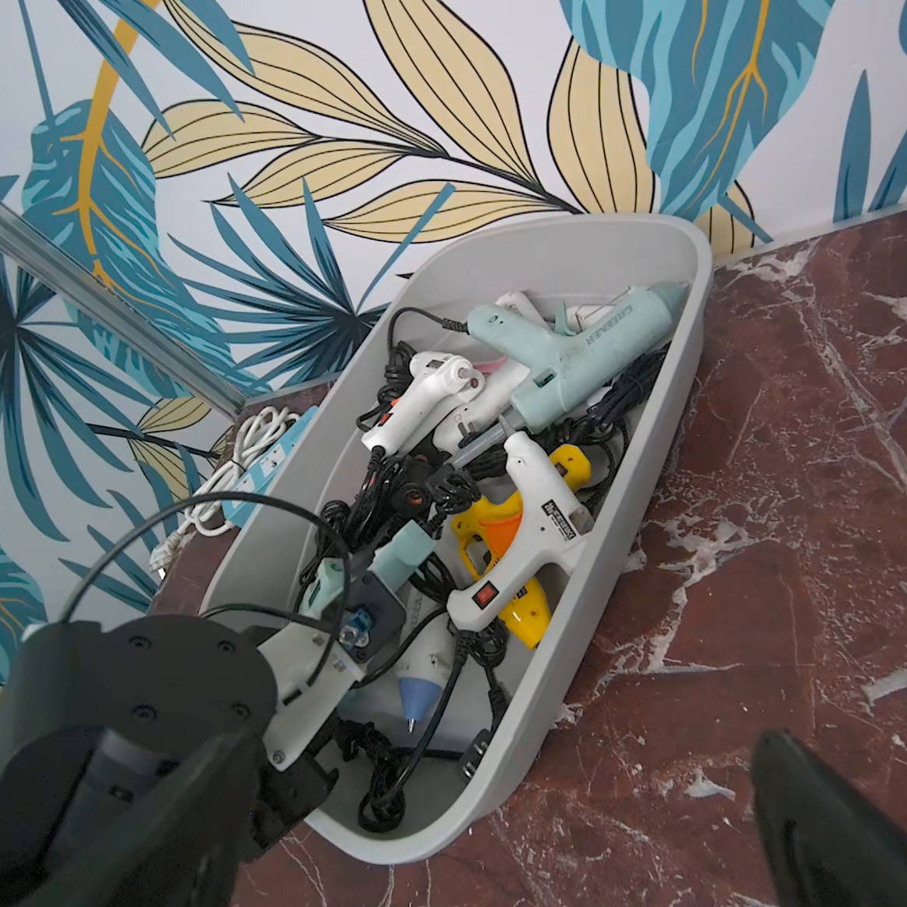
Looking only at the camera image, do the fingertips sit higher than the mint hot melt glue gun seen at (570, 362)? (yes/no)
No
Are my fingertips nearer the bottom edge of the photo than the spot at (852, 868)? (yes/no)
No
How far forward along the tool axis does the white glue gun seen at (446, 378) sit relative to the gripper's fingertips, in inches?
14.9 inches
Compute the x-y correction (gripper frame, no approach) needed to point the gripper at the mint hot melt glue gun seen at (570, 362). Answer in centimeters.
Right: 5.3 centimeters, down: 3.1 centimeters
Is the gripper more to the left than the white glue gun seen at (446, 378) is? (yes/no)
No
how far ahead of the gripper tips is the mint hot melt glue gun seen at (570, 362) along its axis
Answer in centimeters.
33.6 centimeters
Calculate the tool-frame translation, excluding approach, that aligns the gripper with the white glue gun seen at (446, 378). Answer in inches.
Left: 2.0 inches, down: 2.3 inches
